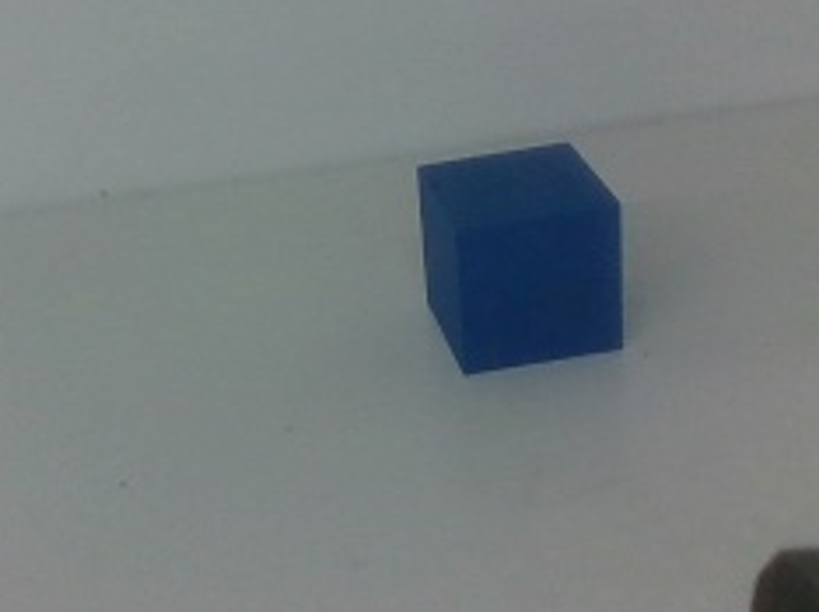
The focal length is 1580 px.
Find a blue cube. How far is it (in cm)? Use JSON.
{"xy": [519, 208], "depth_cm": 47.4}
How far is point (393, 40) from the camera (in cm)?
63.4
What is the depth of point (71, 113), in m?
0.644
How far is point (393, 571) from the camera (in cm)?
41.5
